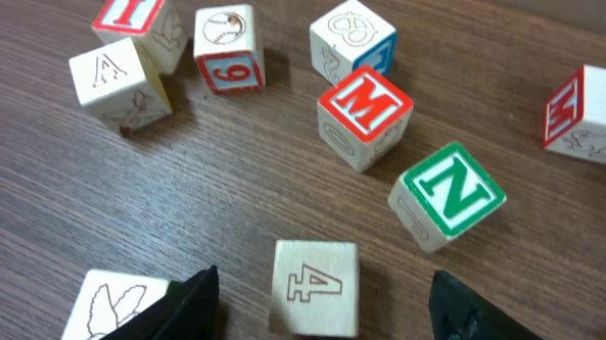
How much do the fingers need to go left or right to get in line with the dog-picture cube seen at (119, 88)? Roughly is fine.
Roughly 91mm left.

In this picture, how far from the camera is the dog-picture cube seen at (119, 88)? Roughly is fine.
The camera is 145mm from the dog-picture cube seen at (119, 88).

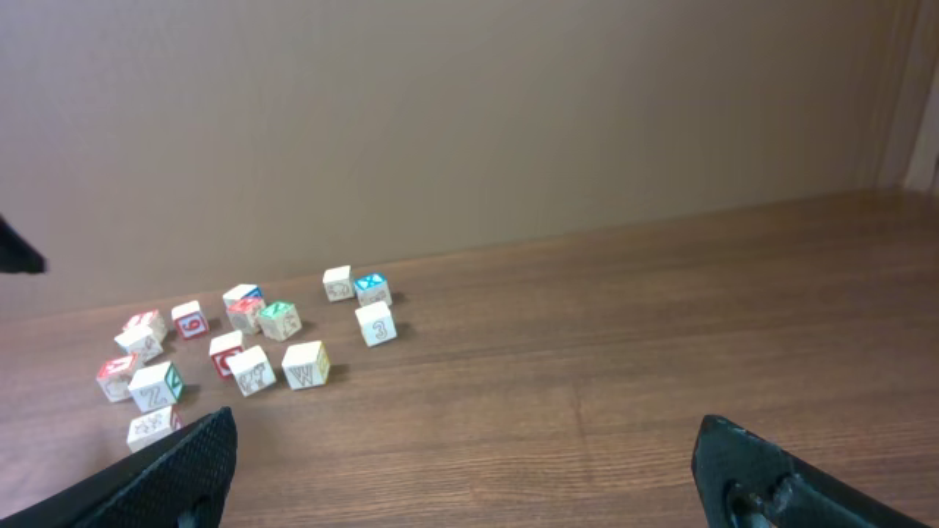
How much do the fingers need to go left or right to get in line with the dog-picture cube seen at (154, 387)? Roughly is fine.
Roughly 279mm left.

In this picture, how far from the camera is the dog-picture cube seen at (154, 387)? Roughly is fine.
The camera is 421mm from the dog-picture cube seen at (154, 387).

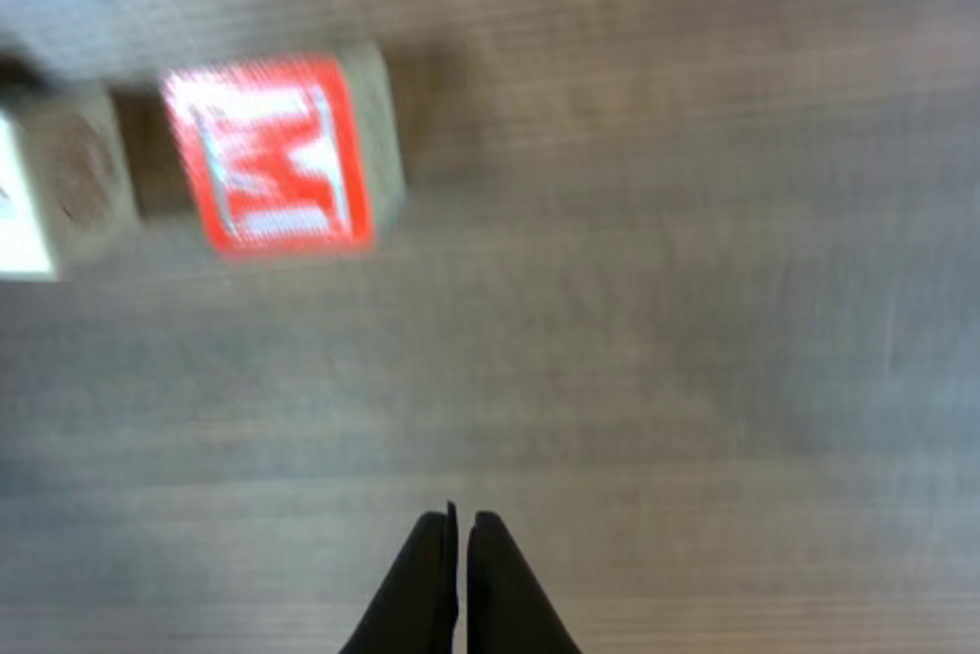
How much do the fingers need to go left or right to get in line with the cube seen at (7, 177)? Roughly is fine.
Roughly 79mm left.

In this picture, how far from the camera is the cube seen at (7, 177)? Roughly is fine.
The camera is 117mm from the cube seen at (7, 177).

